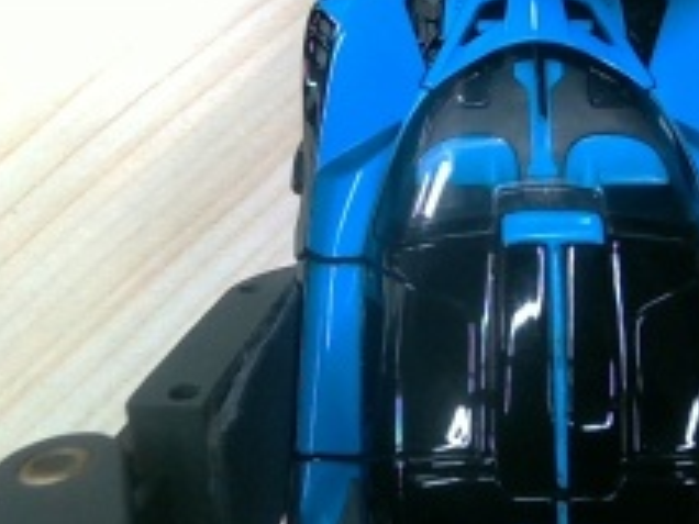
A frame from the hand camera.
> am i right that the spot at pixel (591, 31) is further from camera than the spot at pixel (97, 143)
no
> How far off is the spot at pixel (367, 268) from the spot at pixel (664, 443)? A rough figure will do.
about 38 mm
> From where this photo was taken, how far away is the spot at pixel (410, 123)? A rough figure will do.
about 87 mm
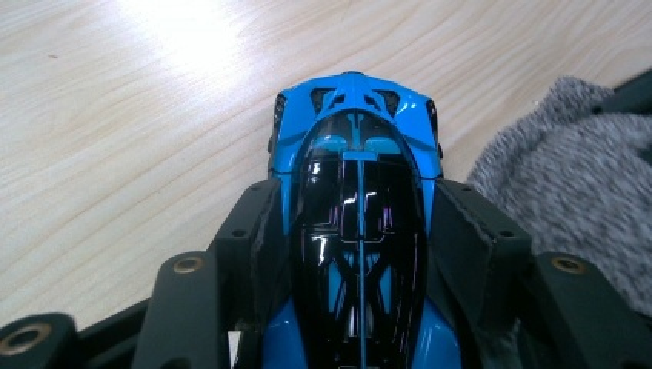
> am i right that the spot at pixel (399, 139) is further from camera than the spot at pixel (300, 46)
no
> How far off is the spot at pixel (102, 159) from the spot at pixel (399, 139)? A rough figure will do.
about 129 mm
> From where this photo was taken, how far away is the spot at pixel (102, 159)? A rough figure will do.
about 147 mm
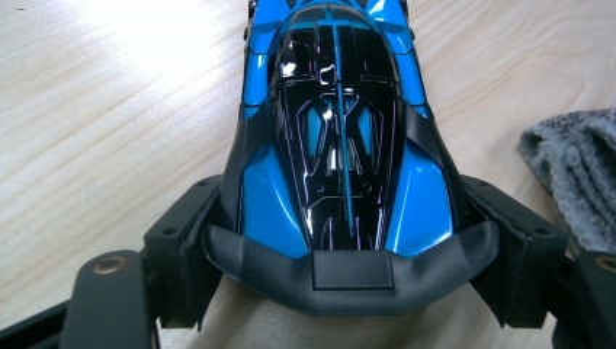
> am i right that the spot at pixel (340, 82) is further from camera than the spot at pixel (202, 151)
no
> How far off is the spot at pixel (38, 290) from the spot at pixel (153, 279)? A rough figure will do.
about 65 mm
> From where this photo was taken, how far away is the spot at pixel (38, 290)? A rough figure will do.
about 97 mm
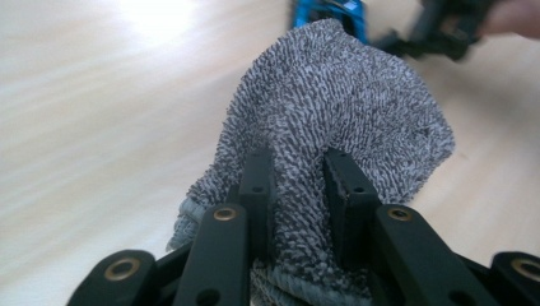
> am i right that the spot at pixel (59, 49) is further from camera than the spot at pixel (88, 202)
yes
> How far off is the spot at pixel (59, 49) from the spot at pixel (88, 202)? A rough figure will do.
about 122 mm
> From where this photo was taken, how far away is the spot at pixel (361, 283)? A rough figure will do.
about 75 mm
